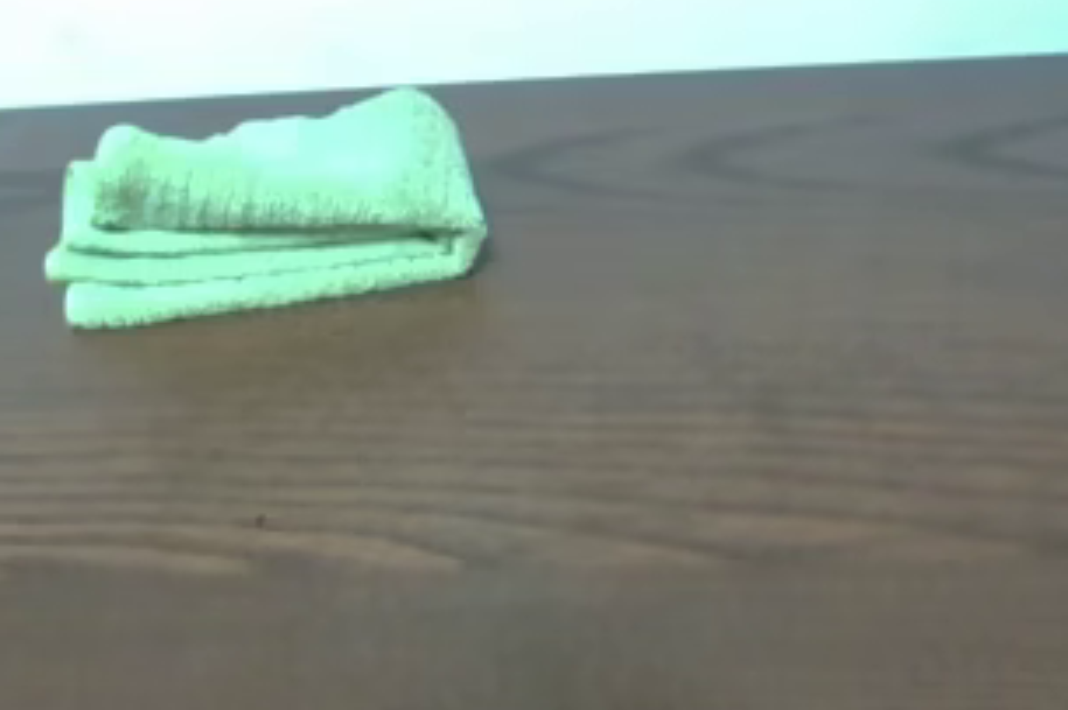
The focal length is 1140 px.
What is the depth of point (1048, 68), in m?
0.554
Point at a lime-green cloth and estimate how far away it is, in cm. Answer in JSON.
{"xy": [299, 208], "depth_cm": 41.9}
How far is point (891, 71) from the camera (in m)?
0.560
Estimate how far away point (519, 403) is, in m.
0.380
